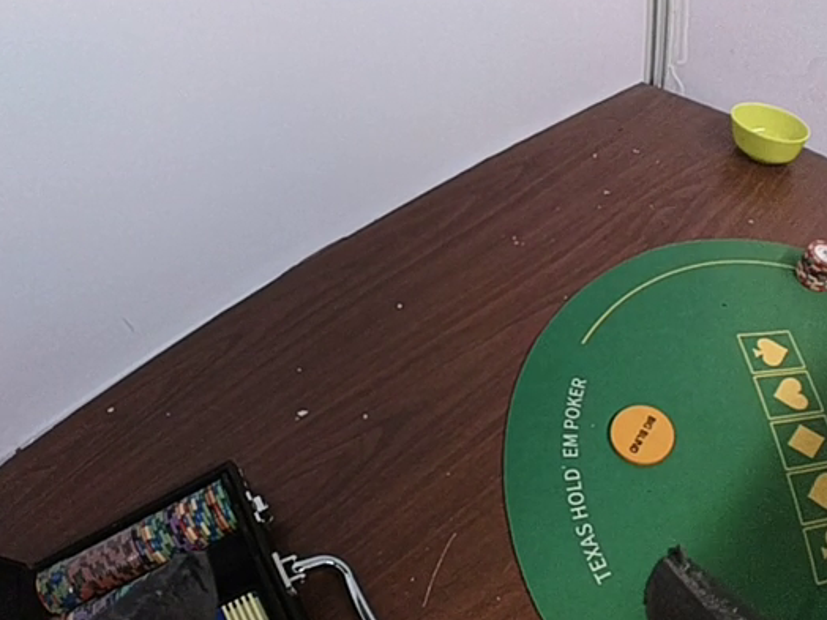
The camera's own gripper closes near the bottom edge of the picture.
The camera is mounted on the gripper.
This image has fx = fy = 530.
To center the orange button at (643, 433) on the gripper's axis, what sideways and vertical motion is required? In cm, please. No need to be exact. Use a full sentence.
The gripper should go 16 cm to the right and 14 cm down.
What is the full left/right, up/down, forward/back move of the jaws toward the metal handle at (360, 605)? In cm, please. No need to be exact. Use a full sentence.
The displacement from the fingertips to the metal handle at (360, 605) in the end-effector frame is 4 cm to the left, 21 cm down and 14 cm forward.
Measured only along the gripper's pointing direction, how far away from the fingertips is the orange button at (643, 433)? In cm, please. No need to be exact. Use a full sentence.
The fingertips would draw even with the orange button at (643, 433) after a forward move of 23 cm.
